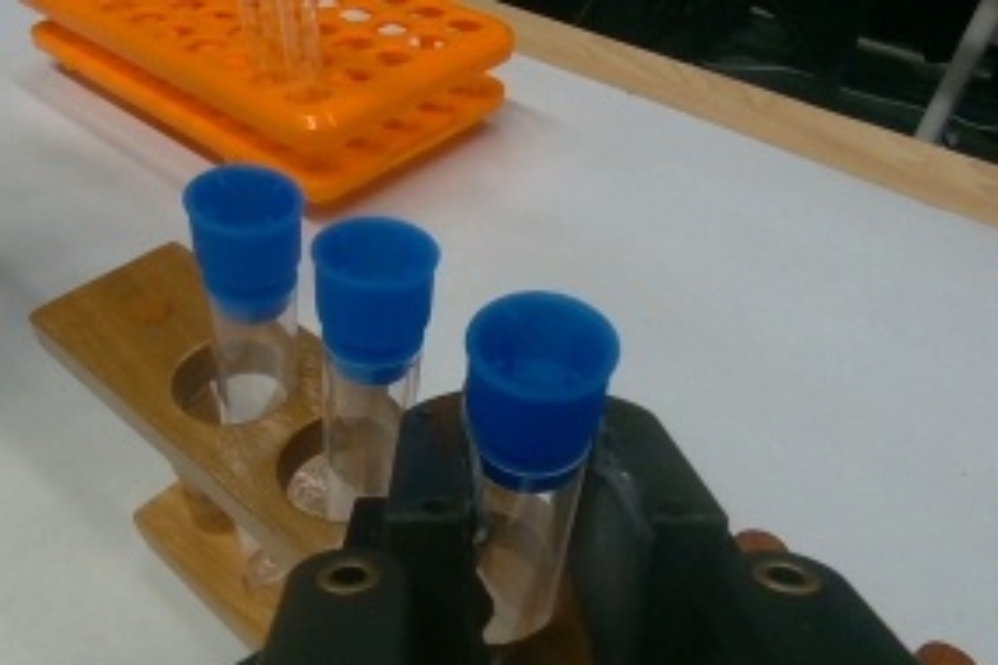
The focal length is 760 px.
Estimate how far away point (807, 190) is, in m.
0.336
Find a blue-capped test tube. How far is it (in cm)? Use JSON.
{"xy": [544, 341], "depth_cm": 7.1}
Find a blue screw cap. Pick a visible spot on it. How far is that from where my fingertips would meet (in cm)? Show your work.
Where the fingertips would meet: pixel (507, 463), depth ≈ 11.2 cm
Blue screw cap: pixel (372, 253), depth ≈ 9.5 cm
Forward = object depth - fingertip depth = 9.5 - 11.2 = -1.7 cm
Right of the fingertips ≈ -1.8 cm
Down from the fingertips ≈ -2.7 cm
Distance = √(forward² + right² + down²) = √((-1.7)² + (-1.8)² + (-2.7)²) = 3.7 cm
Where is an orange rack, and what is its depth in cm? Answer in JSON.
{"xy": [404, 89], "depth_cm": 30.1}
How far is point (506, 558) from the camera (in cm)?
8.1
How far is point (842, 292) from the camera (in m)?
0.289
